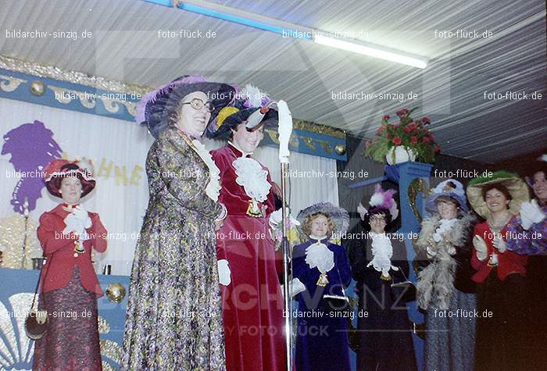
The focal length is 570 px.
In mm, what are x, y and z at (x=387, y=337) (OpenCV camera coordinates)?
(820, 1094, 4113)

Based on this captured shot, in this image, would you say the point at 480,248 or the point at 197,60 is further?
the point at 197,60

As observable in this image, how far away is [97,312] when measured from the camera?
13.3 feet

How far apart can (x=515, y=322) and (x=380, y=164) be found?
9.03 feet

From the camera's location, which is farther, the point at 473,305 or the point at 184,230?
the point at 473,305

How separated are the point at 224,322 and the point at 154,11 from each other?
2449 millimetres

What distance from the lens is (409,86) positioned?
5570 mm

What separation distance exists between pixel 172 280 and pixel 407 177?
2640mm

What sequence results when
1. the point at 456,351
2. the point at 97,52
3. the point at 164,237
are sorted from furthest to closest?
the point at 97,52 → the point at 456,351 → the point at 164,237

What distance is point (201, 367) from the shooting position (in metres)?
2.92

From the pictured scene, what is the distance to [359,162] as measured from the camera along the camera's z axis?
6598 mm

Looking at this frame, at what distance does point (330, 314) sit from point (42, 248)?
219 centimetres

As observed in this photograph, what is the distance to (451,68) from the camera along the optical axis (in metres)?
5.23

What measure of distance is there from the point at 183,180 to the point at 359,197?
3680 millimetres

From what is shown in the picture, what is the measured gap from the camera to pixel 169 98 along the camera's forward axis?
3.34 metres

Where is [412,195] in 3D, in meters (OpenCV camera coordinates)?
(1.18, 0.09, 4.83)

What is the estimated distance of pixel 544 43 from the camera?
4816 millimetres

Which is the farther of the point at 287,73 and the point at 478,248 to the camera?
the point at 287,73

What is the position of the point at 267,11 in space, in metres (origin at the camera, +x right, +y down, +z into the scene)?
(-0.04, -1.33, 4.35)

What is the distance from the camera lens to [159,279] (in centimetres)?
296

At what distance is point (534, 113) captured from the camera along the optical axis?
6.04 meters

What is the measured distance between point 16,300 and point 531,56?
4.64 meters

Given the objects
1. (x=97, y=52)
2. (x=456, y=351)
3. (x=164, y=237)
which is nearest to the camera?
(x=164, y=237)
